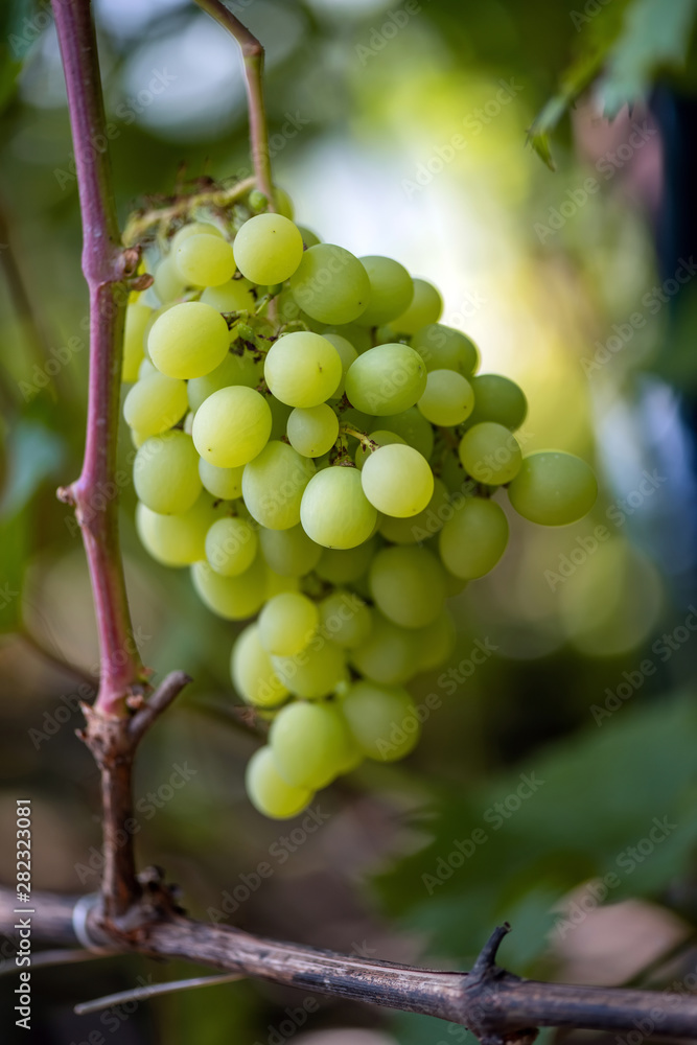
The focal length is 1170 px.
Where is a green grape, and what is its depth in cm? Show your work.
Position in the image: (553, 488)
Edge pixels: (508, 491), (597, 486)
Size in pixels = √((597 − 508)² + (491 − 486)²) = 89 px
Real size ≈ 2.1 cm
Depth = focal length × real size ÷ size in pixels = 1170 × 2.1 ÷ 89 = 27.6 cm
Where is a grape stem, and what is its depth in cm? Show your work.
Position in the image: (183, 209)
Edge pixels: (123, 232), (255, 181)
Size in pixels = √((255 − 123)² + (232 − 181)²) = 142 px
Real size ≈ 3.5 cm
Depth = focal length × real size ÷ size in pixels = 1170 × 3.5 ÷ 142 = 28.8 cm
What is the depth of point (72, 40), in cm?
25.8
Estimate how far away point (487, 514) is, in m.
0.273
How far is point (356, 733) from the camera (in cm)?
30.2
